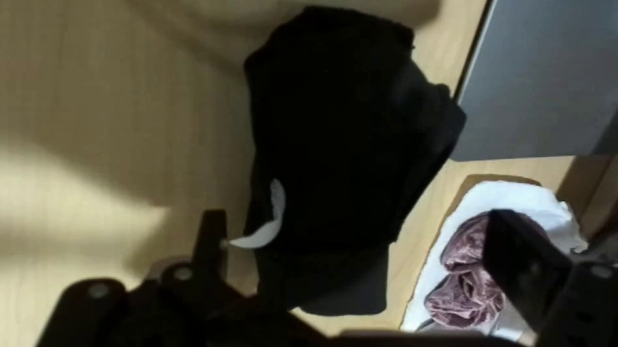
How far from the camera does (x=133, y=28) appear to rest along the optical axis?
0.177 meters

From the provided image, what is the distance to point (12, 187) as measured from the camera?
18.0 centimetres

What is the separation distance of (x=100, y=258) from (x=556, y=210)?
0.314m

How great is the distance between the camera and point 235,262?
0.844ft

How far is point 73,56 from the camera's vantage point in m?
0.171

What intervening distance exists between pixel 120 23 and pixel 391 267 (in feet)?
0.757

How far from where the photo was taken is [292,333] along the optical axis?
3.44 inches

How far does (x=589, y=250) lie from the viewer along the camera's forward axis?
1.289ft

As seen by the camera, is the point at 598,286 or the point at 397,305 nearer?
the point at 598,286

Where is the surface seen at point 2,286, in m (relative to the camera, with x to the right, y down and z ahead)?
(-0.132, 0.049, 0.195)

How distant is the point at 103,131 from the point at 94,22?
0.043 metres

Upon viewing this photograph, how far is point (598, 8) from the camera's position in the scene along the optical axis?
0.291m

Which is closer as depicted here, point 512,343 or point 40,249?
point 512,343

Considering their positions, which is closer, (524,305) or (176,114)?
(524,305)

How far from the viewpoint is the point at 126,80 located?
0.185m

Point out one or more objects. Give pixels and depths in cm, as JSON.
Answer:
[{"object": "black glove", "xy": [337, 127], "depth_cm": 19.7}, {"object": "curly white tag", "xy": [268, 226], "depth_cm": 20.4}]

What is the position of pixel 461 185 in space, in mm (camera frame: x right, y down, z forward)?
(98, 8, 321)

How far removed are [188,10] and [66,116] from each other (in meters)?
0.063
